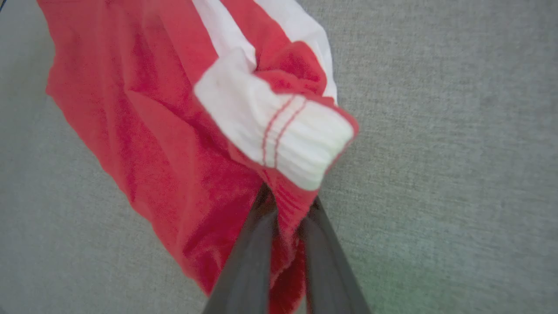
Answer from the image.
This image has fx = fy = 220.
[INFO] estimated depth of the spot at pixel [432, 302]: 0.087 m.
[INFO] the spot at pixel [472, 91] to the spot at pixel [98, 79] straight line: 0.233 m.
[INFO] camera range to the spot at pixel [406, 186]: 0.095 m.
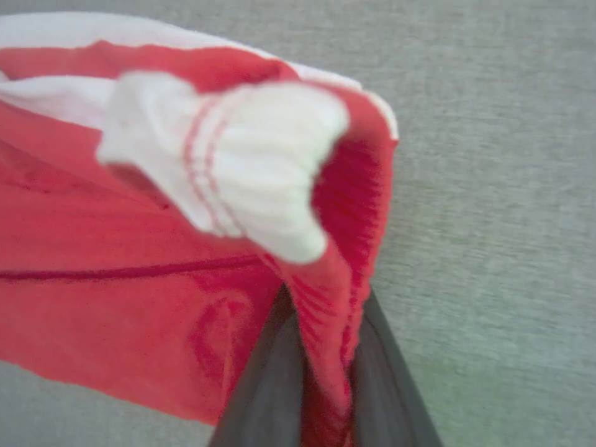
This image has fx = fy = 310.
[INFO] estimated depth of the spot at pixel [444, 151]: 0.094 m.
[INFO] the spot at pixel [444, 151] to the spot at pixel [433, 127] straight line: 0.008 m.
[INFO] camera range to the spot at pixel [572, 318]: 0.084 m.
